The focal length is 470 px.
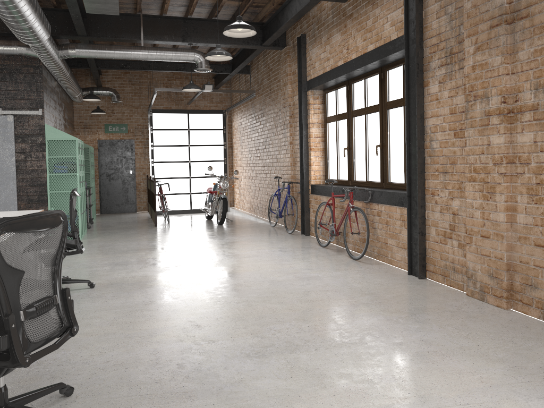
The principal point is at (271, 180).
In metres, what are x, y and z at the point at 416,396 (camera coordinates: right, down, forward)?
(0.79, 1.18, 2.57)

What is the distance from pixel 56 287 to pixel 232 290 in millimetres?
2561

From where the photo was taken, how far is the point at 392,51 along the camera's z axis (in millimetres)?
5616

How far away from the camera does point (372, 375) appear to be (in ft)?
9.30

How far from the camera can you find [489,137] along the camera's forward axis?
13.5 ft

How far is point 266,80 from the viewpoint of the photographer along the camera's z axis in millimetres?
10654

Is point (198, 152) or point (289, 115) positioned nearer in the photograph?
point (289, 115)

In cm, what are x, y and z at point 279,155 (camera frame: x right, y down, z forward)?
(16, -51, 989)

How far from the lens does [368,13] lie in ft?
20.1

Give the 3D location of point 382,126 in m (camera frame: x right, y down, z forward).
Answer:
(1.51, -0.73, 6.40)

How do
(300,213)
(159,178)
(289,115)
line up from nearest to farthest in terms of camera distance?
(300,213) → (289,115) → (159,178)

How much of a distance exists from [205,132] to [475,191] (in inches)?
420

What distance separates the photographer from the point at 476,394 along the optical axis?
257cm

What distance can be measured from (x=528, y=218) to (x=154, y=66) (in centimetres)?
940

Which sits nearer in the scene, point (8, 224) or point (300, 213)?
point (8, 224)

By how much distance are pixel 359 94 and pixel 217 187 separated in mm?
4888

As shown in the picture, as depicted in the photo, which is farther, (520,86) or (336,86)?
(336,86)

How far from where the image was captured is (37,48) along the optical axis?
690cm

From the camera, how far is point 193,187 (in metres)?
14.1

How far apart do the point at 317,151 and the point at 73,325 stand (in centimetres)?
623

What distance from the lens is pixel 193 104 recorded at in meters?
14.0

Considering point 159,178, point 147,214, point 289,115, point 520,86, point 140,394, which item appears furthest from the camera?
point 159,178

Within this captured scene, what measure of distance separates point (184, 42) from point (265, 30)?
5.11 ft
